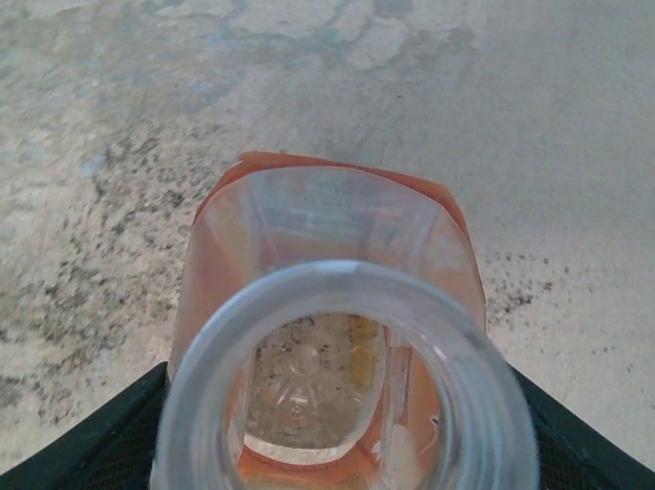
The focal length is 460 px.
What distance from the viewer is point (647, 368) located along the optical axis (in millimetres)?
241

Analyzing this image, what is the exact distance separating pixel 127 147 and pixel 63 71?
59 mm

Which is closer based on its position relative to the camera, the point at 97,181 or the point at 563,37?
the point at 97,181

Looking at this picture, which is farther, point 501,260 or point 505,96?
point 505,96

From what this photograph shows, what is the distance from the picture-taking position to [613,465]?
0.189 feet

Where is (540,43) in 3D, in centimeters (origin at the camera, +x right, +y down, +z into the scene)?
(13.1, -12.4, 27.8)

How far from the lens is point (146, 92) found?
25.0 centimetres

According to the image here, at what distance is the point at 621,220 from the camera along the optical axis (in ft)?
0.844

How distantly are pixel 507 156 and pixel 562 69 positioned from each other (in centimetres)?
7.1

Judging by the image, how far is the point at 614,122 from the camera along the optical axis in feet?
0.886

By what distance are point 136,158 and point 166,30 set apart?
0.263ft

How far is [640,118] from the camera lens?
0.272 m

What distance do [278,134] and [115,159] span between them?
8.7 centimetres

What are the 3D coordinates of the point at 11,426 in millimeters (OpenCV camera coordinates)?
(-144, 83, 211)

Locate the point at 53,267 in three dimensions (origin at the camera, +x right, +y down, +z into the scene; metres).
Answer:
(-0.135, 0.011, 0.227)

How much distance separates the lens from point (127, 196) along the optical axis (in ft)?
0.779

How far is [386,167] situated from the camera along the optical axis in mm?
252

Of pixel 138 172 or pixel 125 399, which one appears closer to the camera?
pixel 125 399

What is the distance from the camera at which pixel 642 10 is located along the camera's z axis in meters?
0.289

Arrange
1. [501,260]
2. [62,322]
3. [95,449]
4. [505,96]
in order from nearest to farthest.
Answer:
[95,449] → [62,322] → [501,260] → [505,96]

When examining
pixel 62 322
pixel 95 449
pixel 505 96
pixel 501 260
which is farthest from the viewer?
pixel 505 96

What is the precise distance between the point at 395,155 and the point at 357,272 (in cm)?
18.9

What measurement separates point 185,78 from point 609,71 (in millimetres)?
253
